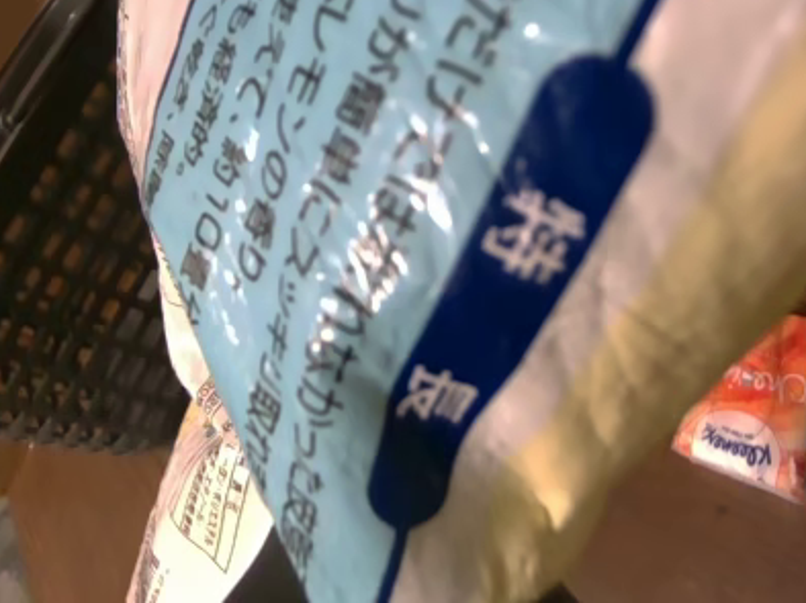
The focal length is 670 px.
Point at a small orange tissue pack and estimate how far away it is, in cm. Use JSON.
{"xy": [753, 428], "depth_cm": 27.5}
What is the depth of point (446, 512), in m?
0.063
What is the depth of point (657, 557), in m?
0.306
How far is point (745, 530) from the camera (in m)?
0.287
